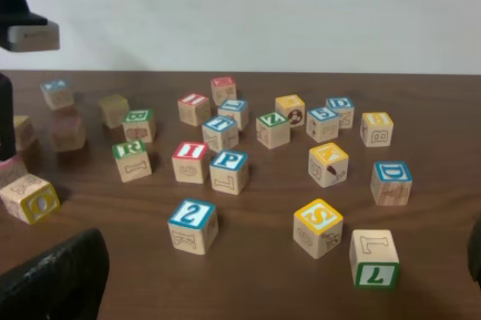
Operator: How far must the jaws travel forward to reach the level of the yellow-faced cube seen at column 316, row 218, in cm? Answer in JSON.
Robot: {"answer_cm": 15.7}
Operator: What depth does the camera see the green-faced cube seen at column 272, row 123 at, in cm? Answer in JSON.
Robot: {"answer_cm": 41.3}
Operator: In this wrist-cam shot, is the yellow-faced cube seen at column 316, row 218 on the left or the right side of the fingers? Answer in JSON.
Robot: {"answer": "right"}
Operator: Need the left-right offset of the green-faced cube seen at column 272, row 123 wrt the fingertips. (Unit: cm) Answer in JSON. Count left as positive.
Robot: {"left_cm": 1.6}
